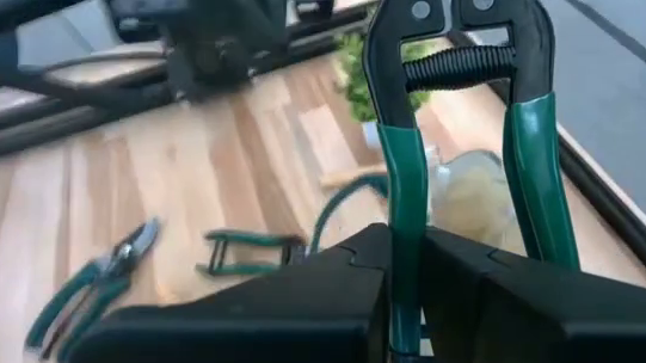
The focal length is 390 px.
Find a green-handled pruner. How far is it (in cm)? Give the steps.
Position in the image: (103, 276)
Edges: (78, 272), (113, 301)
Span in pixels = sqrt((113 - 78)^2 + (301 - 272)^2) = 45 px
Real span: about 5.0 cm
Depth = focal length * real span / span in pixels = 390 * 5.0 / 45 = 43.3 cm
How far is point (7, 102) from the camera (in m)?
0.577
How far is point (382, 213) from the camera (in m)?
0.458
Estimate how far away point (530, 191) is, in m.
0.096
